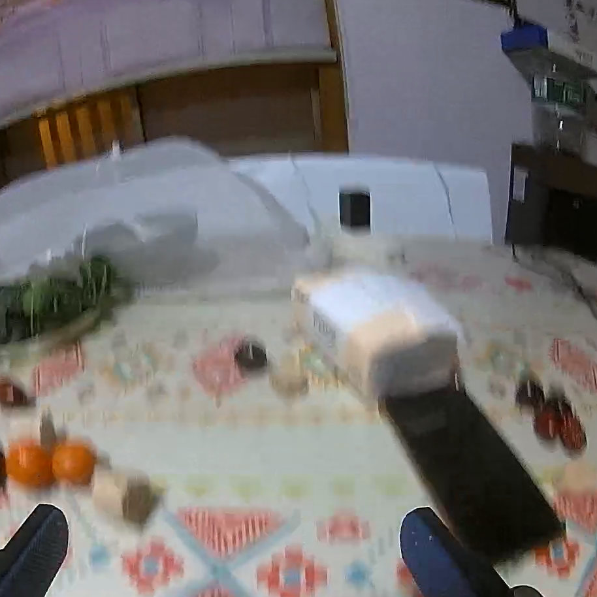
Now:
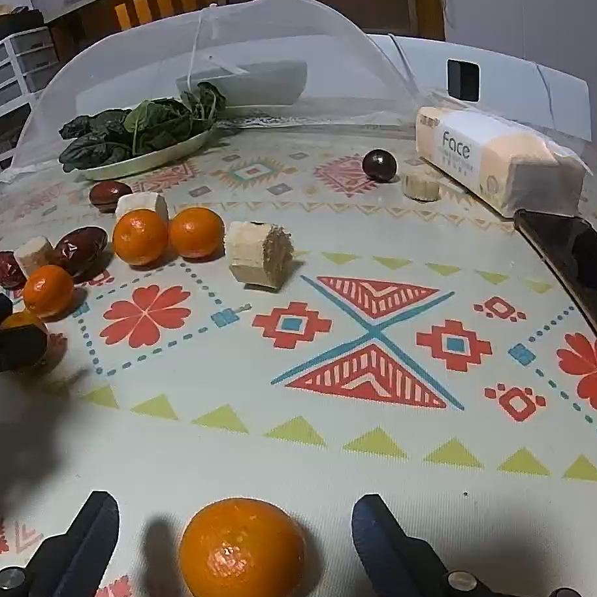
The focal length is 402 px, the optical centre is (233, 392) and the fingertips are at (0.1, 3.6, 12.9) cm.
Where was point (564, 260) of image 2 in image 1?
[421, 451]
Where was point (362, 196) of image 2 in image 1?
[229, 401]
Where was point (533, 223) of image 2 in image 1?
[393, 413]
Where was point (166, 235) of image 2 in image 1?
[50, 466]
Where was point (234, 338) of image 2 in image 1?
[105, 578]
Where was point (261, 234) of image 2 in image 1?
[120, 492]
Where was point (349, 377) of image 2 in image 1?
out of view
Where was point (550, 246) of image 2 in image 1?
[410, 437]
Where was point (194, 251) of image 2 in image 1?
[74, 479]
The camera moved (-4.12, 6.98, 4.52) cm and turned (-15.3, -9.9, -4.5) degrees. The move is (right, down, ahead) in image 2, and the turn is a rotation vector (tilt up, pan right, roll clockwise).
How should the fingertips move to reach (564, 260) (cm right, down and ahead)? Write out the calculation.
In image 1: (421, 451)
Lens distortion: too large to triangulate
Estimated depth ≈ 17.4 cm
Right of the camera ≈ 20.3 cm
Down from the camera ≈ -8.1 cm
From the fingertips = (right, down, depth) - fingertips = (20.3, -8.1, 17.4) - (0.1, 3.6, 12.9) = (20.2, -11.7, 4.5) cm
Between the fingers? no
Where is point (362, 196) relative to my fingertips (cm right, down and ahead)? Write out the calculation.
In image 1: (229, 401)
Lens distortion: too large to triangulate
Estimated depth ≈ 26.8 cm
Right of the camera ≈ 9.8 cm
Down from the camera ≈ -14.9 cm
From the fingertips = (right, down, depth) - fingertips = (9.8, -14.9, 26.8) - (0.1, 3.6, 12.9) = (9.7, -18.5, 13.9) cm
Between the fingers? no
